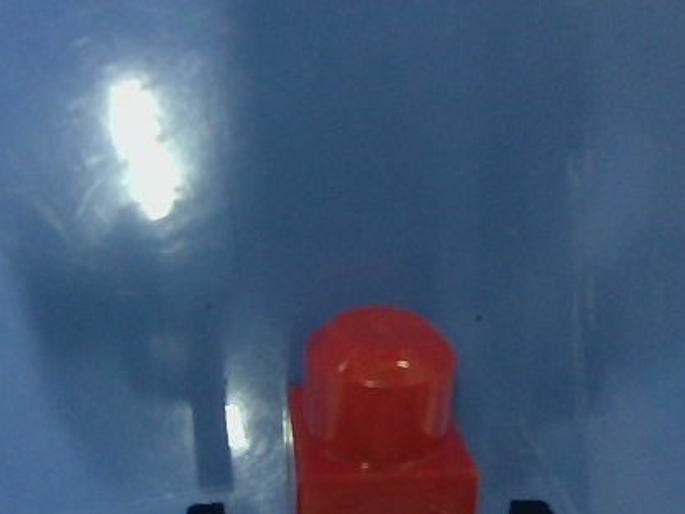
**Give the depth of the point at (105, 307) relative to the camera. (Unit: centimetres) Leave out the unit.**
16.7

**depth of the point at (367, 102)
(Unit: centimetres) Leave out the unit.**
15.5

**What depth would a depth sensor at the camera report for the point at (432, 457)? (Unit: centimetres) Leave out the unit.**
15.1

**Which object, the point at (69, 350) or the point at (393, 419), has more distance to the camera?**
point at (69, 350)

**The point at (429, 189) from the point at (432, 457), distance? (Unit: centimetres) Leave out the unit.**
5.5

